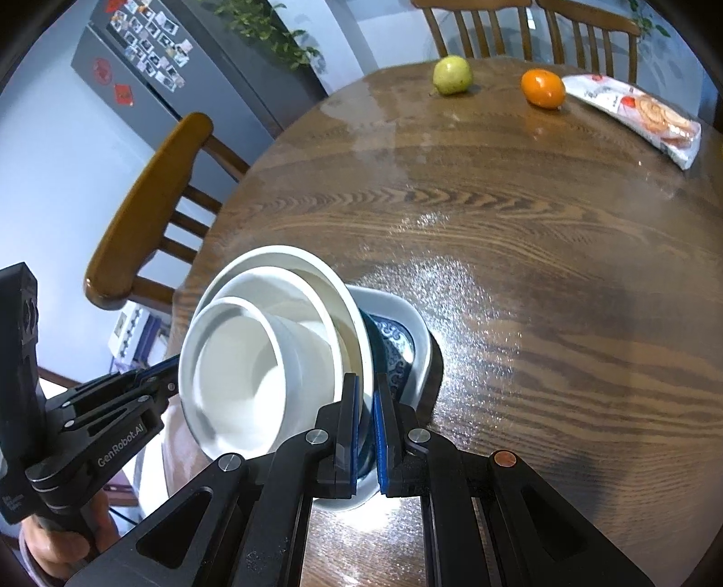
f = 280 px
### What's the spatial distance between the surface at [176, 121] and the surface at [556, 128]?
1445 mm

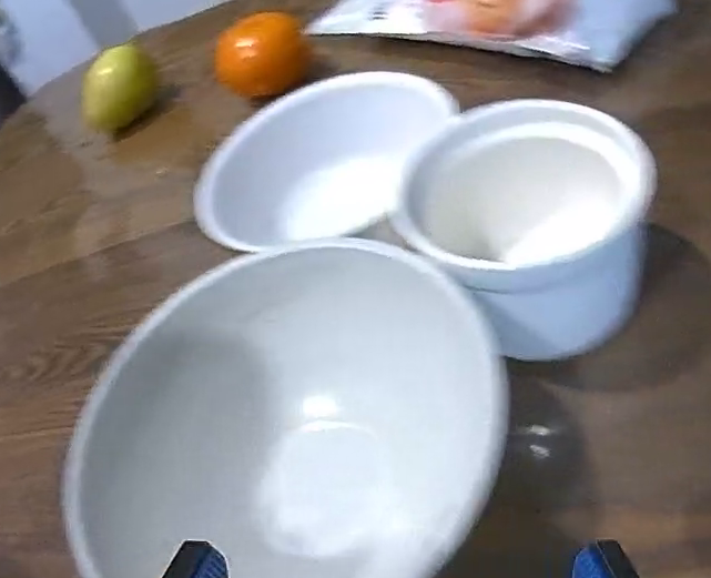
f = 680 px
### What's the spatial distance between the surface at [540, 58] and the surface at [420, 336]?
232 mm

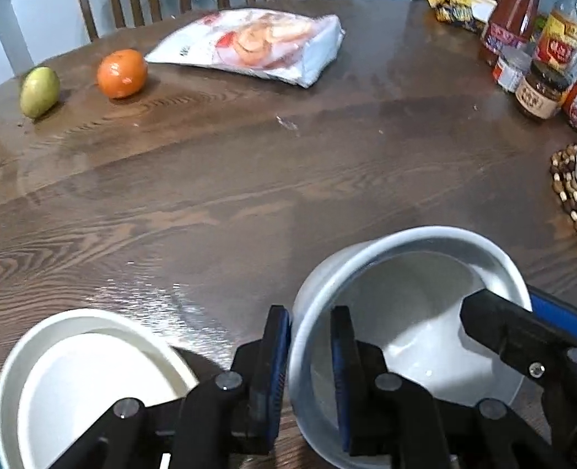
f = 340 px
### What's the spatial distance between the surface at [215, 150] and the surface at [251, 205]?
71 mm

